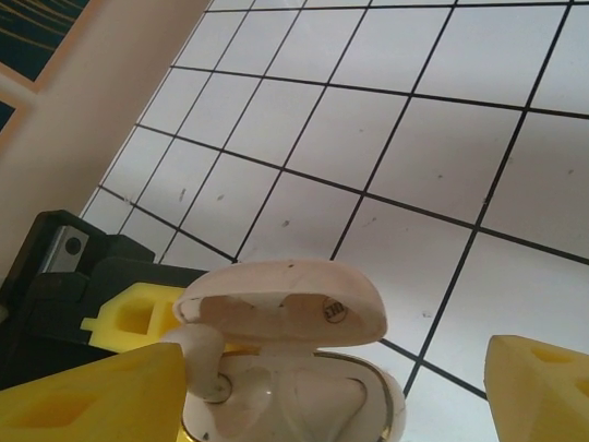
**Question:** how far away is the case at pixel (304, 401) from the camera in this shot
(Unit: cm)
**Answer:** 10.1 centimetres

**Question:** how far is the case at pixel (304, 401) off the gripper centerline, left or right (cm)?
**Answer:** Left 0.7 centimetres

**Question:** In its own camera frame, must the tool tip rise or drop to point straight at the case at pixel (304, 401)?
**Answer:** Down

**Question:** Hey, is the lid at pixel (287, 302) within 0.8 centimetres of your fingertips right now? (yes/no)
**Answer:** No

